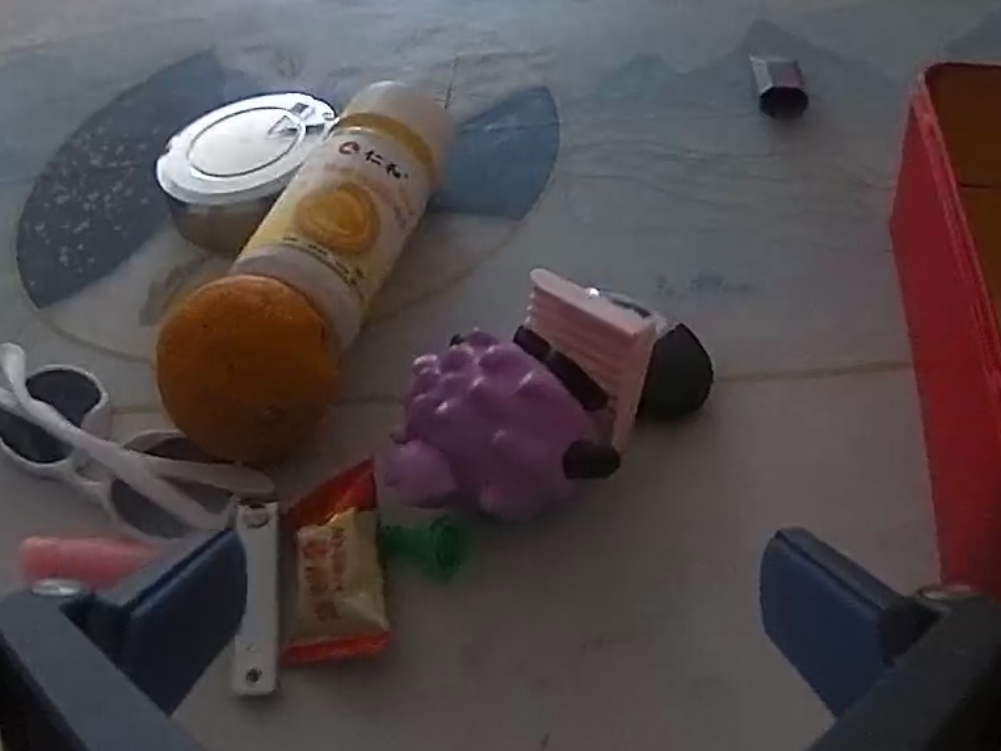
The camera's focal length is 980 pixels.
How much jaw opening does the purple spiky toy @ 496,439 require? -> Around 55 millimetres
